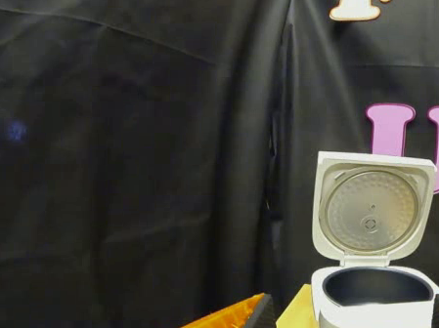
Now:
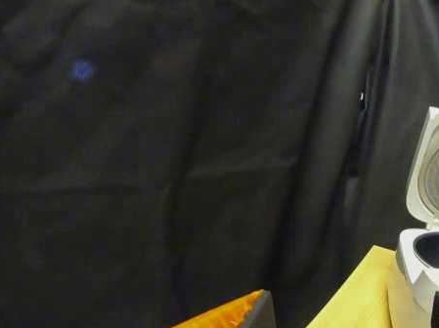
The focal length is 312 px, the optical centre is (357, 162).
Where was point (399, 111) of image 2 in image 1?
[308, 153]
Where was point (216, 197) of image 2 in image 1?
[135, 258]
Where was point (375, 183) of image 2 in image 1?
[297, 224]
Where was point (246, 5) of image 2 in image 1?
[131, 76]
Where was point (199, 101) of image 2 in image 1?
[101, 173]
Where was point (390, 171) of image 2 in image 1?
[308, 210]
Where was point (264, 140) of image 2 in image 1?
[170, 199]
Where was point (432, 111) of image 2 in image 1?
[321, 156]
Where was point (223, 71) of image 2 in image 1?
[118, 143]
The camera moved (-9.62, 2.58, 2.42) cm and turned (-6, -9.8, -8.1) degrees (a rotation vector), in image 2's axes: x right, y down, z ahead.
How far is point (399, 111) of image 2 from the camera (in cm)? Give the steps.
In image 1: (308, 153)
Lens distortion: too large to triangulate
Depth by eye ~ 87.6 cm
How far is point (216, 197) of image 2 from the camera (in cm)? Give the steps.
In image 1: (135, 258)
Lens distortion: too large to triangulate
Depth by eye ~ 47.1 cm
